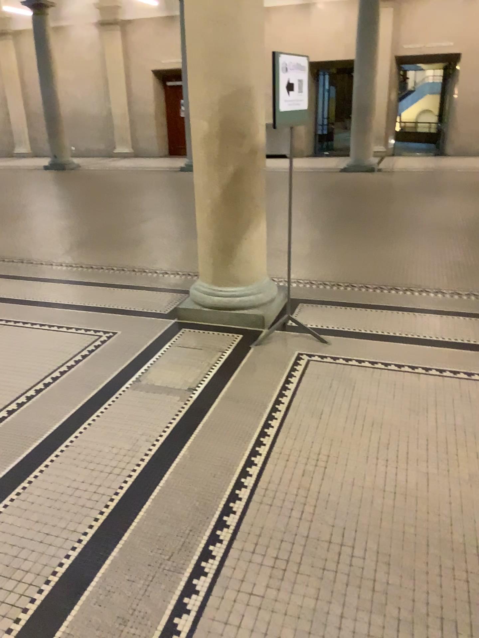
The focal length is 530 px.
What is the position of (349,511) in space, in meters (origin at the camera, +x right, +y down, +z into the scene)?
(0.45, 0.81, 2.15)

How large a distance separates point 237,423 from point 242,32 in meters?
2.51

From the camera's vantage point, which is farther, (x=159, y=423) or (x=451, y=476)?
(x=159, y=423)

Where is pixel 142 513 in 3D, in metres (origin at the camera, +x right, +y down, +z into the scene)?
(-0.40, 0.83, 2.17)

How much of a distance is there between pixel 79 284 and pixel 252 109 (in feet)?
7.59

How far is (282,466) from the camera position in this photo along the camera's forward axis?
7.99 feet

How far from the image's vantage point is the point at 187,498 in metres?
2.25

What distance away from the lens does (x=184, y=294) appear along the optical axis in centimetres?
457

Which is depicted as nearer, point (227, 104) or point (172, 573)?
point (172, 573)

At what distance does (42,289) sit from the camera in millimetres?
4832

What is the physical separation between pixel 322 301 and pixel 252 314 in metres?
0.70

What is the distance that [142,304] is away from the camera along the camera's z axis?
14.6 ft

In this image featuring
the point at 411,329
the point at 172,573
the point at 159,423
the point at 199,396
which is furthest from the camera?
the point at 411,329

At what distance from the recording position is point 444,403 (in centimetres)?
287

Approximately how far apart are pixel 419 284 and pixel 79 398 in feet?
9.79

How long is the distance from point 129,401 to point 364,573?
63.8 inches

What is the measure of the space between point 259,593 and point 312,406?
1231 millimetres

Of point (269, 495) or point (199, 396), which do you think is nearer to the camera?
point (269, 495)

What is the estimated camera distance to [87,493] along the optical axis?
228 centimetres

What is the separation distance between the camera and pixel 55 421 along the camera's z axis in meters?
2.83

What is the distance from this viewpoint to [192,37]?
3.38 meters

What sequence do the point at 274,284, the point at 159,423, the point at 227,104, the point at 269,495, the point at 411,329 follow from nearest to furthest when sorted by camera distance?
the point at 269,495 → the point at 159,423 → the point at 227,104 → the point at 411,329 → the point at 274,284

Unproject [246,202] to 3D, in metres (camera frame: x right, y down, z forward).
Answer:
(0.06, -0.80, 3.82)
